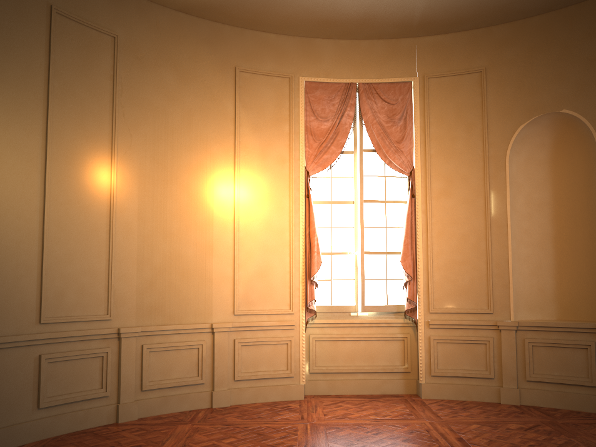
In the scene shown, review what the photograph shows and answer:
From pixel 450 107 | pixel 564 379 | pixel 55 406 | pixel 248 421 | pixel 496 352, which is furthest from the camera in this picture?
pixel 450 107

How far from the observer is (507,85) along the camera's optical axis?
246 inches

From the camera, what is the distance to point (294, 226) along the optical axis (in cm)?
644

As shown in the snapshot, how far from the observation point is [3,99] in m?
4.61

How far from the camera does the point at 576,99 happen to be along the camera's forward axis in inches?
229

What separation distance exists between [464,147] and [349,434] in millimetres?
3512

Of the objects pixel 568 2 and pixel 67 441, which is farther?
pixel 568 2

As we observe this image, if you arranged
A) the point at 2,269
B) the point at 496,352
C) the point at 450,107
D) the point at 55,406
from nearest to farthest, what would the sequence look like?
the point at 2,269
the point at 55,406
the point at 496,352
the point at 450,107

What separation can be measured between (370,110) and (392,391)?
3.35m

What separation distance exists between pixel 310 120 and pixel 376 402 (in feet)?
10.9

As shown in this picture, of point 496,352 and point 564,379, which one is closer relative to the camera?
point 564,379

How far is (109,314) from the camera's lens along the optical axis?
529cm

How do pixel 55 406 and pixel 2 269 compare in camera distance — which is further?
pixel 55 406

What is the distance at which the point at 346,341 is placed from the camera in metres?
6.57

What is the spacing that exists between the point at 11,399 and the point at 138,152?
2541mm

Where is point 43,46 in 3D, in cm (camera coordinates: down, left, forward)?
(-155, 223, 499)

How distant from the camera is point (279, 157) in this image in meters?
6.50

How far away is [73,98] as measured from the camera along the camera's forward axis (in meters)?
5.21

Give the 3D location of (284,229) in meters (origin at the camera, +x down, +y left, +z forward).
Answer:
(0.07, 0.16, 6.41)

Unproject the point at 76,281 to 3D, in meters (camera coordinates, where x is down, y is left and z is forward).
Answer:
(0.53, 2.01, 5.08)

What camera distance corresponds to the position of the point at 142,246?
562cm

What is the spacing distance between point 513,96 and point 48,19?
15.7 feet

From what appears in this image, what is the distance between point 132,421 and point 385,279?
3179 millimetres
